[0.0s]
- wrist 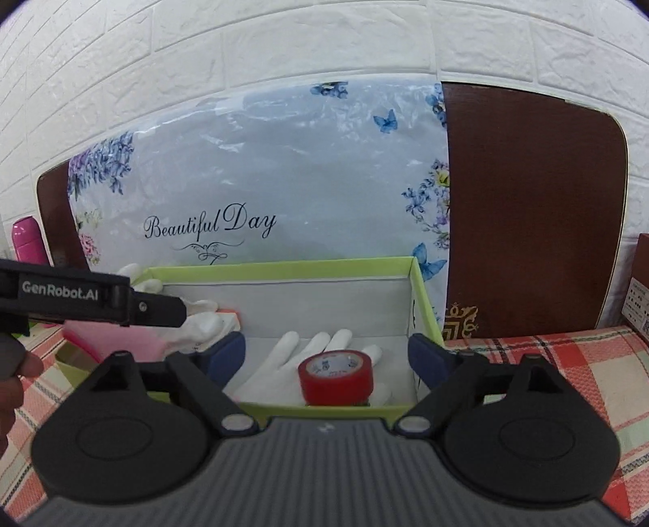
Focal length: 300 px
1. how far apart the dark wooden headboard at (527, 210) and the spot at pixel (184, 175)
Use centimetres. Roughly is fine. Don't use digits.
thirty-three centimetres
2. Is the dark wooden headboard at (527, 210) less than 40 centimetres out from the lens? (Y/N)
Y
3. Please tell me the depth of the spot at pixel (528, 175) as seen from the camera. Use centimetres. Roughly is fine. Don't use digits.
twenty-one centimetres
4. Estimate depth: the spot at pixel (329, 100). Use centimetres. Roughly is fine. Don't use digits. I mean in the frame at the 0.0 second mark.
twenty-two centimetres
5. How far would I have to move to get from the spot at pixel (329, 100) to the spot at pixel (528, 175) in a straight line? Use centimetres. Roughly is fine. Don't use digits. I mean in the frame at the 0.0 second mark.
eighteen centimetres
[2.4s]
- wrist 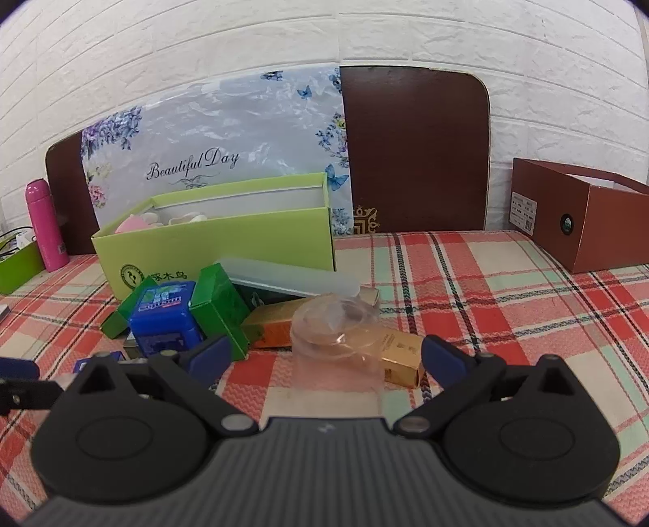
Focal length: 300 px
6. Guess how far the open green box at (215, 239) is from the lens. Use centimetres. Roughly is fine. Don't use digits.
twenty-eight centimetres
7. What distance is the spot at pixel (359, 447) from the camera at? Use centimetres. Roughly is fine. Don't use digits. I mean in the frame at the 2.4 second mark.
five centimetres
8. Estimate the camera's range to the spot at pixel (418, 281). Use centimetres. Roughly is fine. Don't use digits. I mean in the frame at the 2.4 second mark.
thirty-one centimetres
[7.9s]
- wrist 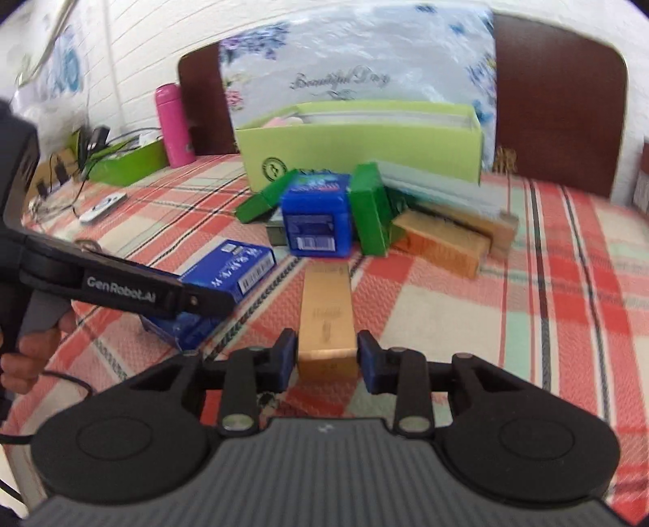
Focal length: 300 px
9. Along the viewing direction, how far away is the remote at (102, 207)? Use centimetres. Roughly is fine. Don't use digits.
forty-two centimetres
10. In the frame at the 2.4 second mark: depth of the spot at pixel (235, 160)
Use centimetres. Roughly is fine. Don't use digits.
forty-one centimetres
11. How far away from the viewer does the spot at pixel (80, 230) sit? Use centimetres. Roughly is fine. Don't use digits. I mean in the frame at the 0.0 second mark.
thirty-three centimetres
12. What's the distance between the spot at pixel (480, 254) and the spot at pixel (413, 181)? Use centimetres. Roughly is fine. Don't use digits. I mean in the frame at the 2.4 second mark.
fourteen centimetres
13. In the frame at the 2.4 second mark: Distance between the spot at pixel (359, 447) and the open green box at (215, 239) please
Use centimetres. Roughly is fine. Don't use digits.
twenty-six centimetres
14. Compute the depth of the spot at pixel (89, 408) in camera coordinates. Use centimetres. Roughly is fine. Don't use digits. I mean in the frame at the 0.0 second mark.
five centimetres
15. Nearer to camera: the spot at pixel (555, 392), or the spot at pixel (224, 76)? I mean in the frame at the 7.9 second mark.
the spot at pixel (555, 392)
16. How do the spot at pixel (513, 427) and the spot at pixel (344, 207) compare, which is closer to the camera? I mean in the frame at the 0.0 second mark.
the spot at pixel (513, 427)
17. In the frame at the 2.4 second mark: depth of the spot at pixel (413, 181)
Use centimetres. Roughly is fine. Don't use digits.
forty-one centimetres
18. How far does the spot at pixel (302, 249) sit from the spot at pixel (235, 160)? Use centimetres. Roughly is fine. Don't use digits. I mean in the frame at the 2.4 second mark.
twenty-one centimetres
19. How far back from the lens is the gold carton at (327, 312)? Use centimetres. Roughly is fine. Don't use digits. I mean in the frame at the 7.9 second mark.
fourteen centimetres
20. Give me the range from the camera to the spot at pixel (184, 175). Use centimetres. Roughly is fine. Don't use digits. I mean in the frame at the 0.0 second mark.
twenty-seven centimetres
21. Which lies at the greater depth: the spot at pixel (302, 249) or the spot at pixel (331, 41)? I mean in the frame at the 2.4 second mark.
the spot at pixel (331, 41)
